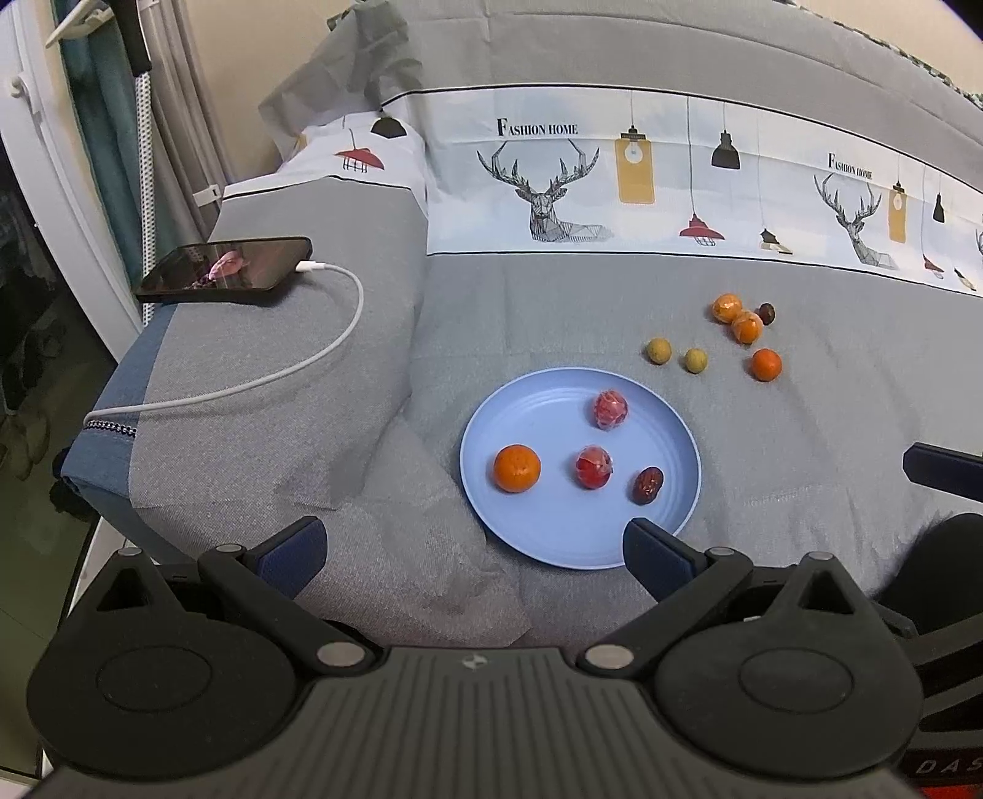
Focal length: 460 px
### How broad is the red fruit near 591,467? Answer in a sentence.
For the red fruit near 591,467, the width is 3.1 cm.

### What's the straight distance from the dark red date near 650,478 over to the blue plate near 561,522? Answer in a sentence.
The real-world distance between the dark red date near 650,478 and the blue plate near 561,522 is approximately 7.9 cm.

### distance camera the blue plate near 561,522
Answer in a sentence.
Looking through the camera, the blue plate near 561,522 is about 34.3 cm away.

